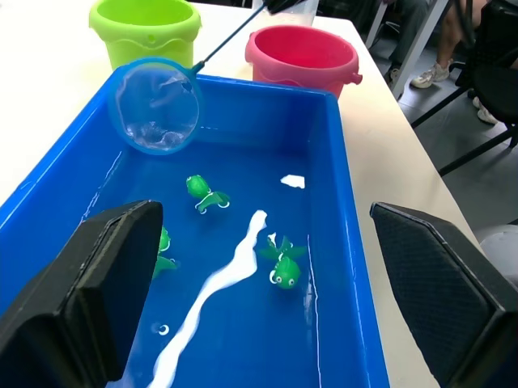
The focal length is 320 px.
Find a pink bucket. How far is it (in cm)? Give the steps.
Pixel: (276, 48)
Endpoints: (246, 46), (358, 69)
Size in the image = sqrt((358 - 246)^2 + (69 - 46)^2) = 114 px
Real size: about 11.9 cm
Depth = focal length * real size / size in the image = 320 * 11.9 / 114 = 33.4 cm
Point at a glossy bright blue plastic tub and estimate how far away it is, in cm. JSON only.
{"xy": [261, 335], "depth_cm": 19.0}
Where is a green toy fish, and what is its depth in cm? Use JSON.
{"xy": [285, 275], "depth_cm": 20.1}
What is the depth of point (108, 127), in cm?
25.5
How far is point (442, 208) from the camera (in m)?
0.304
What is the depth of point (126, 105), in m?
0.239
